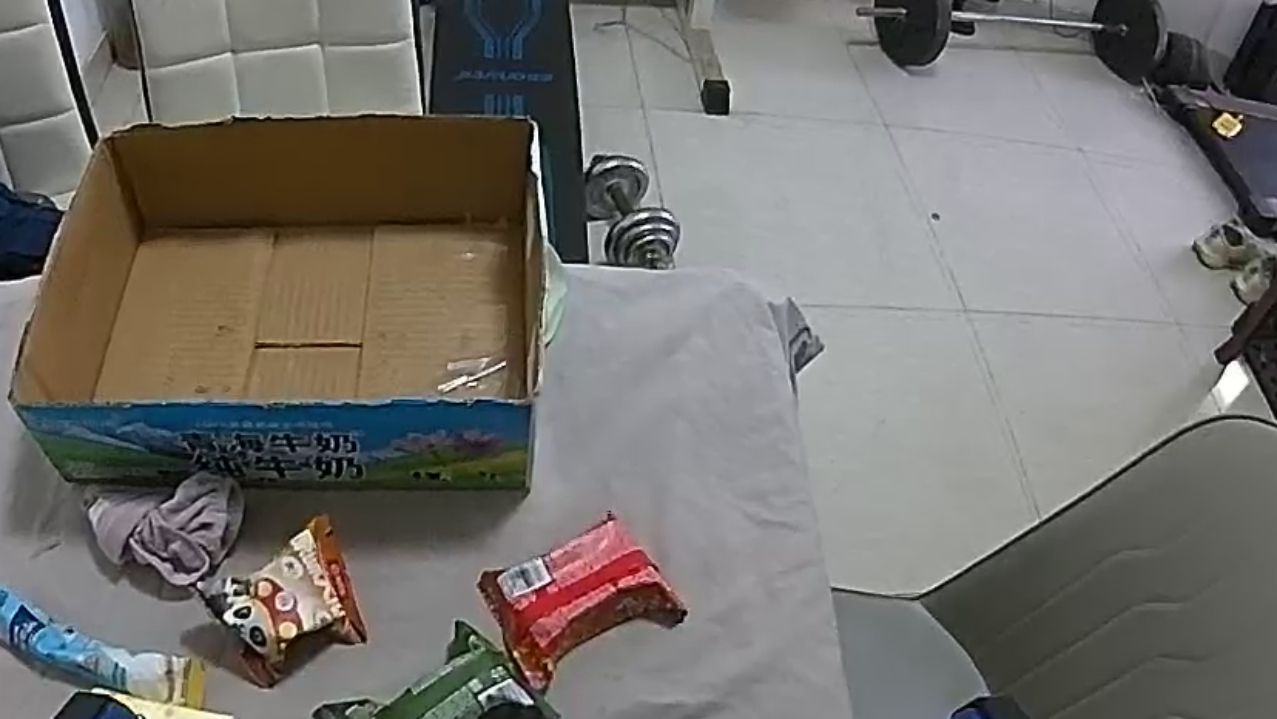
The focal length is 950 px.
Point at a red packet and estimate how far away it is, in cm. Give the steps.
Position in the image: (585, 590)
Endpoints: (502, 638), (654, 560)
Span in pixels = √((654 - 502)² + (638 - 560)²) = 171 px
True span ≈ 10.4 cm
Depth = focal length · true span / span in pixels = 950 · 10.4 / 171 = 57.8 cm
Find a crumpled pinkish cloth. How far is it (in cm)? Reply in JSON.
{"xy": [173, 528], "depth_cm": 55.7}
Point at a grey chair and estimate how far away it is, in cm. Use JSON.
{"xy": [1152, 664], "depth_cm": 63.8}
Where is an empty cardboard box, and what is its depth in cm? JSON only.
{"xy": [304, 307], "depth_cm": 68.6}
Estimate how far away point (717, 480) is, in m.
0.628
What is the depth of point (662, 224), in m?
1.645
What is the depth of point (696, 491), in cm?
62.1
